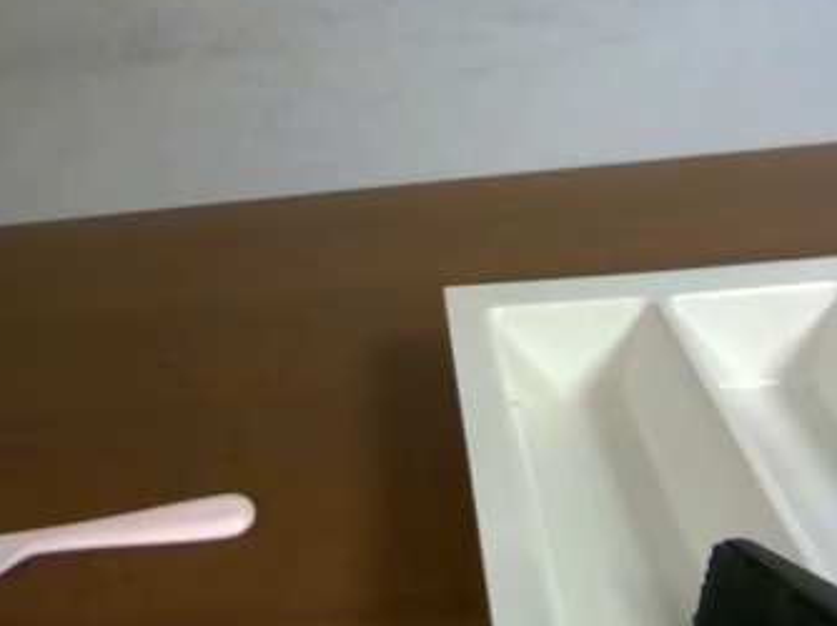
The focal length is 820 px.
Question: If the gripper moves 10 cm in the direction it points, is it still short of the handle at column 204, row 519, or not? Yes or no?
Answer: Yes.

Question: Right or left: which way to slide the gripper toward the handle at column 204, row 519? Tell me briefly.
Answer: Left, as far as I can tell.

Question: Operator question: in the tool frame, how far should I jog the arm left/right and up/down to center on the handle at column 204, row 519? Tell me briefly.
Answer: Go 4.8 cm left and 15.4 cm down.

